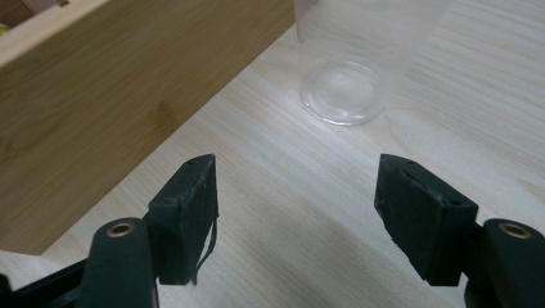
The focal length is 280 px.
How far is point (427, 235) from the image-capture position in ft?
0.230

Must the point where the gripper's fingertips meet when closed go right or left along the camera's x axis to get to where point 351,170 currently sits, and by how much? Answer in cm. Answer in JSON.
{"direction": "right", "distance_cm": 3.1}

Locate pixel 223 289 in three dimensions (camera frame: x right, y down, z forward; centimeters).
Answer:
(-2.0, 5.7, 11.6)

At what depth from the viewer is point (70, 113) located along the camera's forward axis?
0.100 metres

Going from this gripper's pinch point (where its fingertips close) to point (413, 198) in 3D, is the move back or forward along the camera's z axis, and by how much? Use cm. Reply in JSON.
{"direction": "back", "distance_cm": 3.7}

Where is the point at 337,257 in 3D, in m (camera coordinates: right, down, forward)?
(0.028, 0.045, 0.120)

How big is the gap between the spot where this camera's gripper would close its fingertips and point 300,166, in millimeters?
29

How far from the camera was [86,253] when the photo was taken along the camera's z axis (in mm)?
125

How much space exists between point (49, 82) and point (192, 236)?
2.77 inches

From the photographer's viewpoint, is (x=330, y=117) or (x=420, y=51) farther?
(x=420, y=51)

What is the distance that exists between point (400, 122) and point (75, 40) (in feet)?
0.483

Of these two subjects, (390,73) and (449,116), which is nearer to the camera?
(390,73)

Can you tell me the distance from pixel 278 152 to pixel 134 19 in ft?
0.276

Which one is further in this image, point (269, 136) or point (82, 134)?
point (269, 136)

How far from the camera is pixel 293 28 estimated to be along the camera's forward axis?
18.9cm

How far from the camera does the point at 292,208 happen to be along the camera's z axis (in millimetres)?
131

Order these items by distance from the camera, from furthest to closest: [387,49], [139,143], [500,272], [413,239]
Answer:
1. [139,143]
2. [387,49]
3. [413,239]
4. [500,272]

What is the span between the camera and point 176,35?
0.120 meters

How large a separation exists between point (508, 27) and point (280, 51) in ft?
0.487

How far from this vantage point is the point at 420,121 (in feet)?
0.492

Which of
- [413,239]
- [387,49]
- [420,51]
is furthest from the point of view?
[420,51]

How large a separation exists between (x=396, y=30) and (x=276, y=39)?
0.105 meters

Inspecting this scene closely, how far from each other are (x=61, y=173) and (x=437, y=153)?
0.171 metres

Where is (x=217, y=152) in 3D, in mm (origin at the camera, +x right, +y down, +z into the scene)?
(-28, -1, 147)

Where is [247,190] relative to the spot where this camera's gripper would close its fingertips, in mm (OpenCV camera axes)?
(-21, 11, 24)

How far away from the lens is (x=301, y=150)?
0.475 ft

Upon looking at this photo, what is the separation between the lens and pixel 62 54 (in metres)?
0.089
